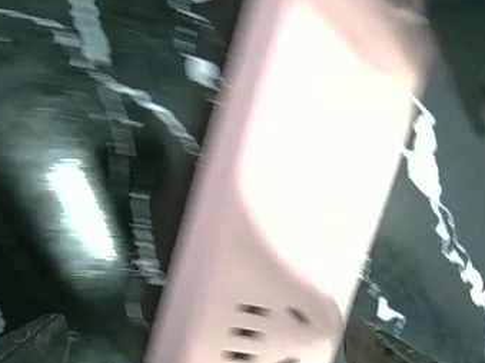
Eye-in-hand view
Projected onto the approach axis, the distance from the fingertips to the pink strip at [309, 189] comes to 0.022 m.
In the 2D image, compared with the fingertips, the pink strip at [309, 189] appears higher.
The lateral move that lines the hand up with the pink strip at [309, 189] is 0.026 m right.
